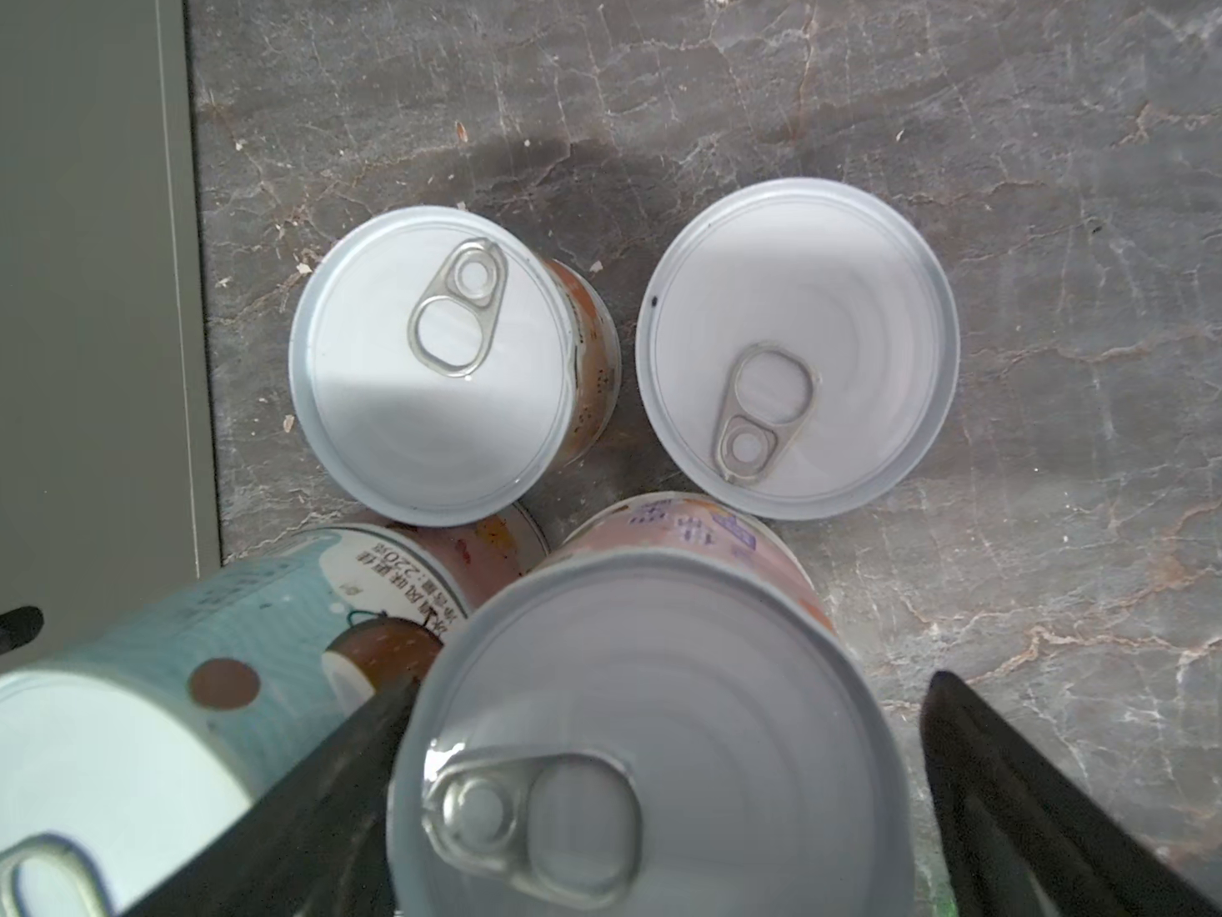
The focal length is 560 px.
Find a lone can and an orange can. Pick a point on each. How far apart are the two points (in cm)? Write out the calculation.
Lone can: at (799, 340), depth ≈ 13.3 cm
Orange can: at (426, 368), depth ≈ 14.3 cm
Difference across the image ≈ 9.3 cm
Depth difference = 14.3 - 13.3 = 1.0 cm
Total distance = √(difference across the image² + depth difference²) = √(9.3² + 1.0²) = 9.4 cm
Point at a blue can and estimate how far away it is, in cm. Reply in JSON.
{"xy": [149, 697], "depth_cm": 8.2}
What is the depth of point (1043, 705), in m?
0.192
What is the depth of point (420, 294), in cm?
14.2
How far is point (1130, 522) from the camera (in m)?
0.185
